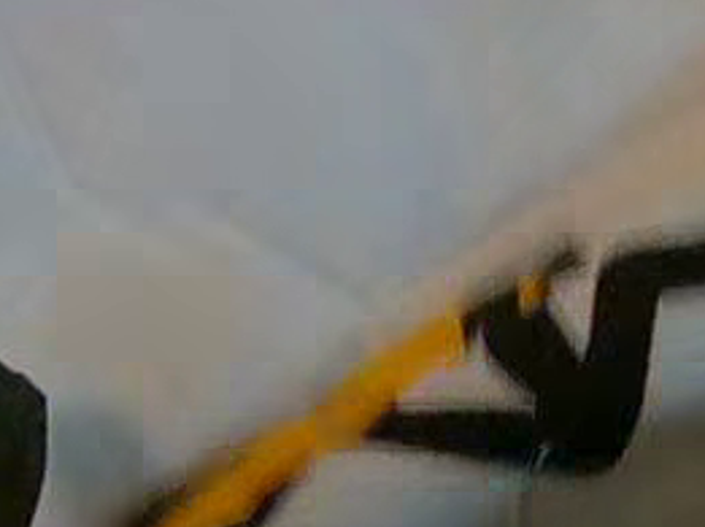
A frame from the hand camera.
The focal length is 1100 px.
**Question:** So how far away from us is the spot at column 374, row 506 in this picture? [m]
**Answer:** 0.113 metres.

**Question:** What's the as-the-crow-flies distance from the spot at column 374, row 506 to the spot at column 158, row 158? [m]
**Answer:** 0.046 metres.

**Question:** Find the distance between the spot at column 147, row 514 and the camera. [m]
**Answer:** 0.121 metres.

**Question:** what is distance between the spot at column 147, row 514 and the spot at column 82, row 225
[m]
**Answer:** 0.034 metres.

